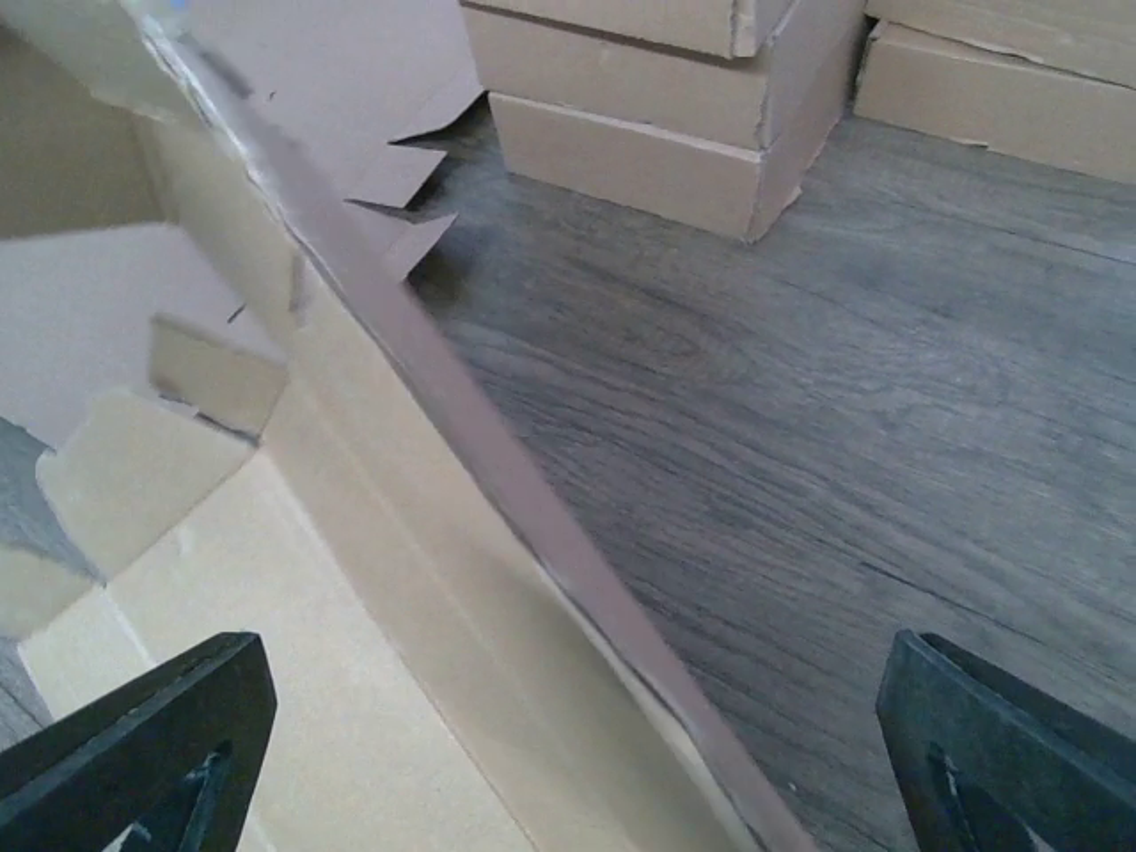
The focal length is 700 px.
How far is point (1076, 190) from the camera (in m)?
0.409
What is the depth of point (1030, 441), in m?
0.333
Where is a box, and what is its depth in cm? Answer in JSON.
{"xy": [739, 102], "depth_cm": 35.0}
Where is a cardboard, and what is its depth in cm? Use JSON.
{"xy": [929, 84], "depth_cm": 42.8}
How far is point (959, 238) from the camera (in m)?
0.402
